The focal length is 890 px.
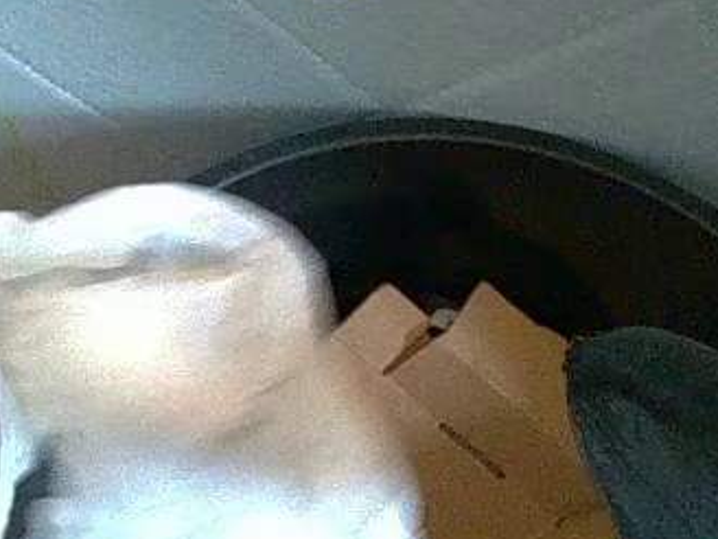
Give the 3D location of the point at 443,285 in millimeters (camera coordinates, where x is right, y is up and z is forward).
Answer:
(34, -7, 366)

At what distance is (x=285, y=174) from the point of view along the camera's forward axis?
0.311 meters

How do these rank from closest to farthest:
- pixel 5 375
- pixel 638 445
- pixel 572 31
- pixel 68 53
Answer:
1. pixel 638 445
2. pixel 5 375
3. pixel 572 31
4. pixel 68 53

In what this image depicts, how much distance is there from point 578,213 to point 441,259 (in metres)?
0.062

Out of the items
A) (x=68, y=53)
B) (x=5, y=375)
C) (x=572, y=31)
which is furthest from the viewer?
(x=68, y=53)

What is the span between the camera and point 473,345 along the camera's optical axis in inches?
13.86

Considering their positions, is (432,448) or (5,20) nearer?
(5,20)

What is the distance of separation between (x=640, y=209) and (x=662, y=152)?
19 mm

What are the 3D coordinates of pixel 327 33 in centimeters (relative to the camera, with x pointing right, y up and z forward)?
(-1.0, 7.2, 27.8)

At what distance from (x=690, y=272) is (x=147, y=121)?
0.207 m

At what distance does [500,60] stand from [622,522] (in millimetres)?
202

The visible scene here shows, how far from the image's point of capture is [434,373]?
358mm

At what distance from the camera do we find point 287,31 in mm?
281

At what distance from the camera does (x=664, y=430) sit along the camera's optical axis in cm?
8.5

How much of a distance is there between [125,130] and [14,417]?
25.9cm

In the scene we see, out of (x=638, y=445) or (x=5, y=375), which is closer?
(x=638, y=445)

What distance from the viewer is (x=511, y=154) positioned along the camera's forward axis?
0.984ft

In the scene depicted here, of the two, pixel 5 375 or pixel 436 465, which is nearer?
pixel 5 375

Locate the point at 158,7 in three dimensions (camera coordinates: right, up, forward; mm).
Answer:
(-64, 83, 282)

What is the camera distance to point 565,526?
0.369m

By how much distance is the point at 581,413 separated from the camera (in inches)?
4.02

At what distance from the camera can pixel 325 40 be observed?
28.2cm

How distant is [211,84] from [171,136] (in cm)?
4.7
